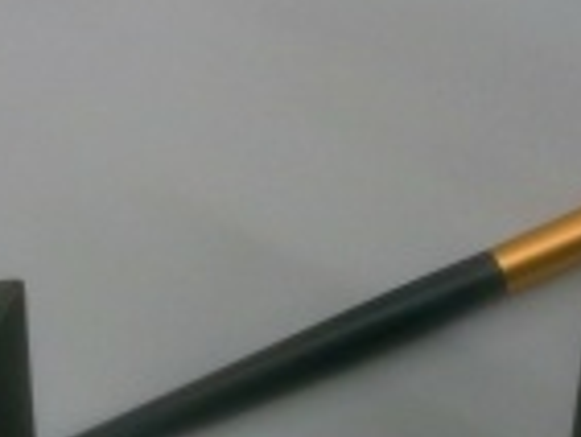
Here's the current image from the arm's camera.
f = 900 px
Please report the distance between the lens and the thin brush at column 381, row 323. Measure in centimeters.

13.9 cm.

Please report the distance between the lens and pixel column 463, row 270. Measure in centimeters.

14.1 cm.

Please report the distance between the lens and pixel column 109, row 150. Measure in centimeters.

16.3 cm.

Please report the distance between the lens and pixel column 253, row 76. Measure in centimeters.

16.6 cm.

